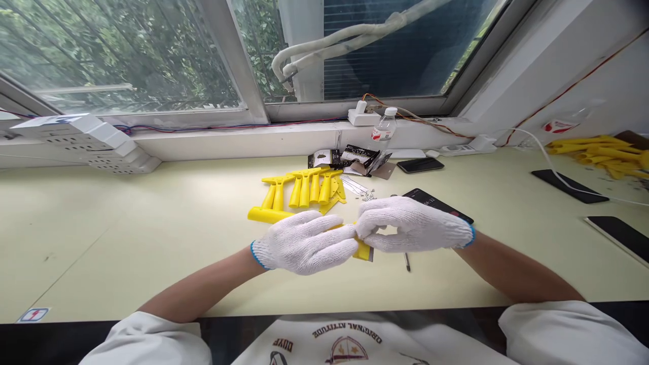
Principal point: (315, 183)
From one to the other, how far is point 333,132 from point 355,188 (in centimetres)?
26.9

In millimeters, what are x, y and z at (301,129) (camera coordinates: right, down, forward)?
(-50, -252, 567)

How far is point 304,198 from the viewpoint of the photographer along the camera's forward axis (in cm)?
46.0

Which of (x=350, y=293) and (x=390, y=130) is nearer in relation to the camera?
(x=350, y=293)

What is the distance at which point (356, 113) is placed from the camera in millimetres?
540

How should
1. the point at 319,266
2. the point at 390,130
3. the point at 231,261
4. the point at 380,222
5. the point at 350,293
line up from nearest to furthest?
the point at 319,266
the point at 380,222
the point at 231,261
the point at 350,293
the point at 390,130

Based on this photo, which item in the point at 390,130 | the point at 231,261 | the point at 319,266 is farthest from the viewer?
the point at 390,130

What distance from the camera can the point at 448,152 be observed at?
24.62 inches

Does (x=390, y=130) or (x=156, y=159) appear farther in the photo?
(x=156, y=159)

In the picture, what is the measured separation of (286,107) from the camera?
1.906ft

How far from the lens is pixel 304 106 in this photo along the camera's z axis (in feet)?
1.900

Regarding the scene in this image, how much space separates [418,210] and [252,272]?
26.8 cm

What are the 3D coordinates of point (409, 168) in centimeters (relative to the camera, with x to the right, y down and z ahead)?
(44.7, -9.3, 76.6)

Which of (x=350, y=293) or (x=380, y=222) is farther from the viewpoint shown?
(x=350, y=293)

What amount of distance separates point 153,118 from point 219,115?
230 mm

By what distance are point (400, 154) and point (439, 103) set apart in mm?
270

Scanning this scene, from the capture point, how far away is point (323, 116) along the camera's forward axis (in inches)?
24.15

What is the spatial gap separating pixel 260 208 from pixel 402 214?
19.1cm

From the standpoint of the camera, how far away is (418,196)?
18.52 inches

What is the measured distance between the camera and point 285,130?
567mm

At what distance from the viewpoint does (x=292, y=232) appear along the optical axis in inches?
7.73

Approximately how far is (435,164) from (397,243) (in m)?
0.738

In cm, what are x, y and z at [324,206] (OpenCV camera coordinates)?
(2.6, 8.7, 46.0)
